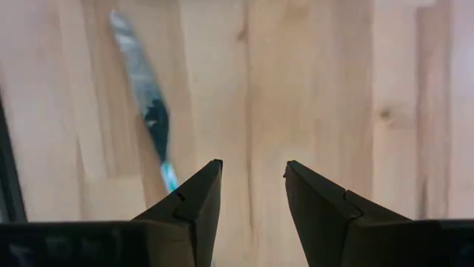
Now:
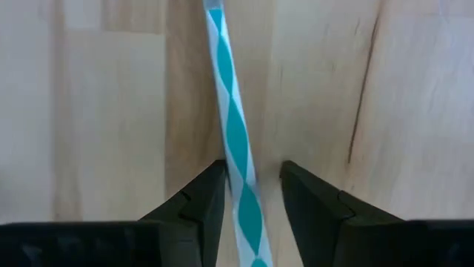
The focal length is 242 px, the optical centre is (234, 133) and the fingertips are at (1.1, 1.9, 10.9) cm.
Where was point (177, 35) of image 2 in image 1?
[147, 174]
